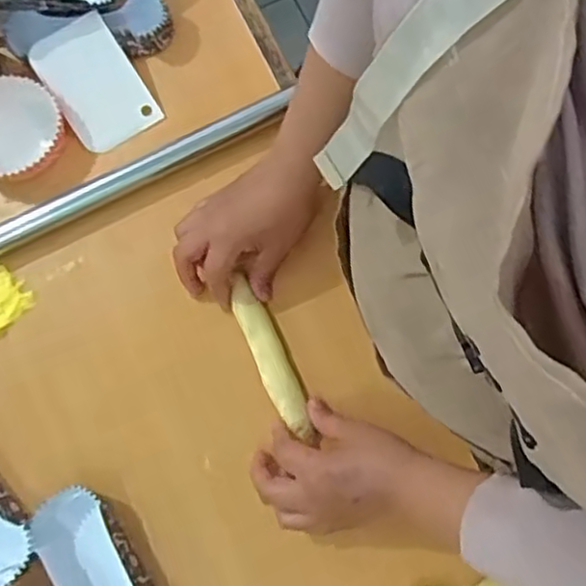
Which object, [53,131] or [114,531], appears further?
[53,131]

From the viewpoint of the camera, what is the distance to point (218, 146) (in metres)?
0.607

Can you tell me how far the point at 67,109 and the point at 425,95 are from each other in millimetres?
475

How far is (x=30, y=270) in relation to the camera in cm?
62.0

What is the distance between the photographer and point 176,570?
562mm

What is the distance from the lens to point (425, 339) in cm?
37.5

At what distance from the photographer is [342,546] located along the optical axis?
561mm

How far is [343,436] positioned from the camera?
1.707 ft

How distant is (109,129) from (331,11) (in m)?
0.279

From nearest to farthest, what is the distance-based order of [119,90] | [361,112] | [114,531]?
[361,112] < [114,531] < [119,90]

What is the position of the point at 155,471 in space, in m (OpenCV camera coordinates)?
(-0.110, 0.145, 0.588)

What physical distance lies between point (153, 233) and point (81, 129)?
11.6cm

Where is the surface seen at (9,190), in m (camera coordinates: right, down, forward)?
(-0.248, -0.092, 0.630)

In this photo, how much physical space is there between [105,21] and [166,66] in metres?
0.063

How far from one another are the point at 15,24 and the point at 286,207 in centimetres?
31.7

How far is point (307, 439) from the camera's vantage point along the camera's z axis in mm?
557

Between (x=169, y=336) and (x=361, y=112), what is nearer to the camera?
(x=361, y=112)

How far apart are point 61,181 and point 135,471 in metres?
0.267

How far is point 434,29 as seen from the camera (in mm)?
215

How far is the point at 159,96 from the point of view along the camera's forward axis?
63.3cm

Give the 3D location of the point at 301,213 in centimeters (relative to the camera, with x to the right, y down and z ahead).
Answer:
(0.8, -6.6, 56.1)

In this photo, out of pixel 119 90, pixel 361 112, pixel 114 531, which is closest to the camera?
pixel 361 112
